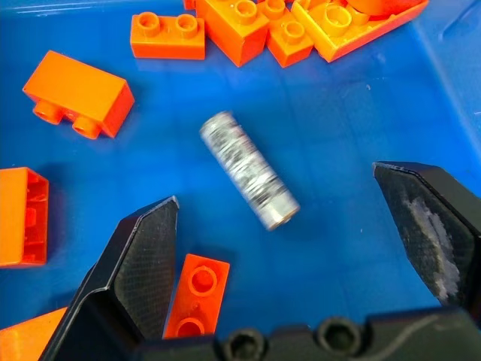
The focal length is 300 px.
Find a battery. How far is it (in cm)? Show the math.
Location: (248, 170)
Edges: (210, 118), (286, 221)
Size in pixels = √((286 - 210)² + (221 - 118)²) = 128 px
Physical size ≈ 5.1 cm
Distance = focal length × physical size / size in pixels = 300 × 5.1 / 128 = 12.0 cm
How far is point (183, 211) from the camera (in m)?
0.120
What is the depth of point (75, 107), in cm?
11.0
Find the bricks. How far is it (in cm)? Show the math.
Location: (79, 93)
Edges: (69, 119), (90, 65)
Size in pixels = √((90 - 69)² + (119 - 65)²) = 58 px
Physical size ≈ 2.3 cm
Distance = focal length × physical size / size in pixels = 300 × 2.3 / 58 = 11.9 cm
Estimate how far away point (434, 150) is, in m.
0.141
